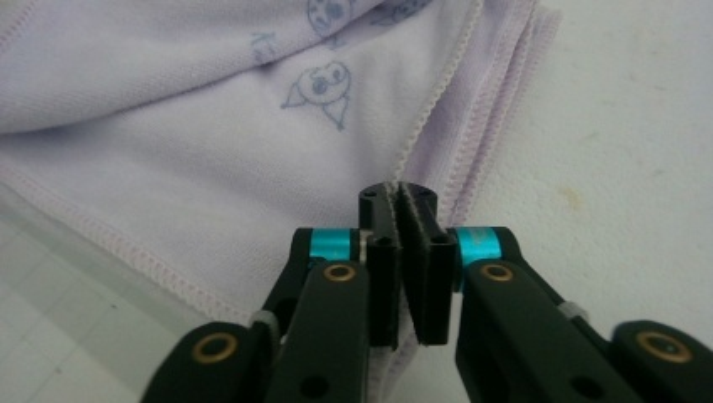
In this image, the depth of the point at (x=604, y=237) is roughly 12.9 centimetres.
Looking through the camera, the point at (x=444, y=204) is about 11.9 centimetres away.
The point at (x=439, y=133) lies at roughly 13.6 centimetres from the camera.
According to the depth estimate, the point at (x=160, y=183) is 14.6 centimetres from the camera.
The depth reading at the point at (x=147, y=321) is 12.5 centimetres.
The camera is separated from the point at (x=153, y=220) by 13.2 centimetres.
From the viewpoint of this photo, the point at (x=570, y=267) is 12.4 centimetres away.
